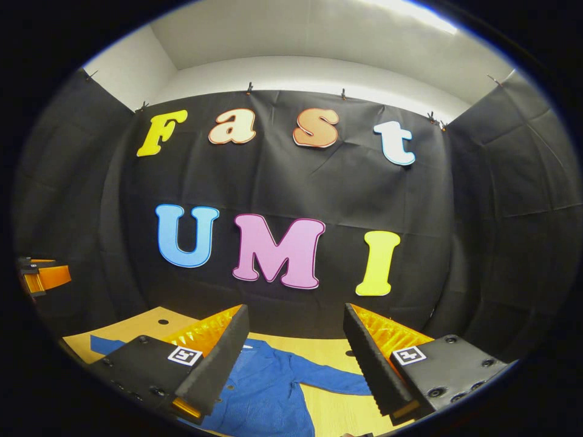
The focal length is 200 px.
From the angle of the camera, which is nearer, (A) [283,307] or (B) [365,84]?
(A) [283,307]

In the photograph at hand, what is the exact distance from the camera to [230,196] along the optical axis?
0.831 m

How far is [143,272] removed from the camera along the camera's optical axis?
0.796 m

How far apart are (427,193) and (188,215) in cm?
115.5

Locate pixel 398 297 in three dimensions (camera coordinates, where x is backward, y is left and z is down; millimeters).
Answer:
(-729, -489, 412)

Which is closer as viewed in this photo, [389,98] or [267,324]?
[267,324]

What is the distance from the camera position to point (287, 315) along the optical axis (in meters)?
0.767

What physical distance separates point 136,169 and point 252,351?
3.960 ft

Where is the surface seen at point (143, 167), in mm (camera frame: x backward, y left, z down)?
(-823, 837, -333)

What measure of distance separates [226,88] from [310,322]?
5.167ft

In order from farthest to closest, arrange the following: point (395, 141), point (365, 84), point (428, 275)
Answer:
point (365, 84) > point (395, 141) > point (428, 275)

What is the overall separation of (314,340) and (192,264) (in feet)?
2.313

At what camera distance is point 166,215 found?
80.2 centimetres

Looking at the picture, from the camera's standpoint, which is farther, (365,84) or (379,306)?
(365,84)

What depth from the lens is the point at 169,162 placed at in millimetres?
824

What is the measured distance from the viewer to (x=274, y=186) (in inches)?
32.19

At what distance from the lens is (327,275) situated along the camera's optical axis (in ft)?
2.500

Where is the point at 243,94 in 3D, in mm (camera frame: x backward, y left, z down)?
(-905, 289, -829)

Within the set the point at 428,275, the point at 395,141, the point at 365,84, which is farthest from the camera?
the point at 365,84

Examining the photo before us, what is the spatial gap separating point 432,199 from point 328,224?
1.848 feet

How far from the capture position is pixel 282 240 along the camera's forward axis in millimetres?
778

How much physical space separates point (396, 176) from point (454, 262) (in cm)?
58.0

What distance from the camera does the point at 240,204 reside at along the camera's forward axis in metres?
0.822
